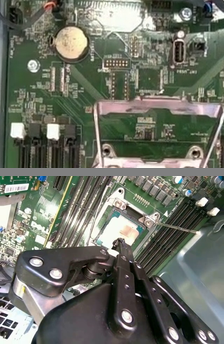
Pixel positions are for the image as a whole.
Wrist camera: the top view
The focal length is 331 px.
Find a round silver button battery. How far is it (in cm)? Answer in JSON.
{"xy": [70, 42], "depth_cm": 20.2}
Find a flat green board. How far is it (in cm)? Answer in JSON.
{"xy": [121, 37], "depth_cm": 20.8}
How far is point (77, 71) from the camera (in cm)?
20.7
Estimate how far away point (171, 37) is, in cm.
20.9
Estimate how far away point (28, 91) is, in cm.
20.6
